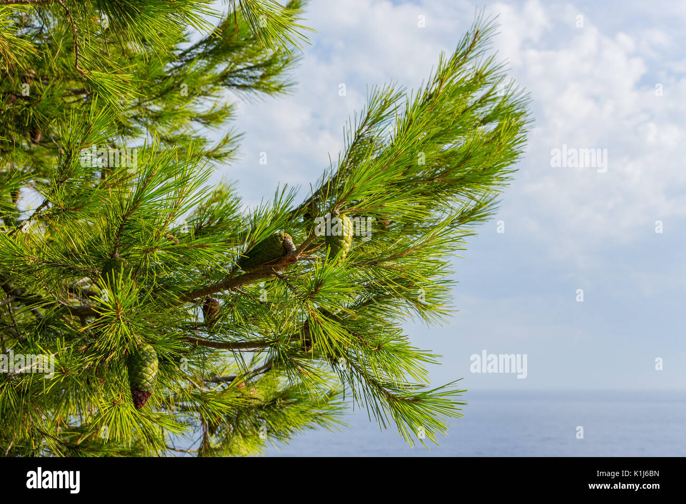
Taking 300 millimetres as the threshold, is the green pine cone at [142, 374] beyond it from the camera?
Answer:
yes
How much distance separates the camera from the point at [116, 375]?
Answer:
805 millimetres
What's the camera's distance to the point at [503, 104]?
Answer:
1023 millimetres
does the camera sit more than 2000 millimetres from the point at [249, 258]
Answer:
no
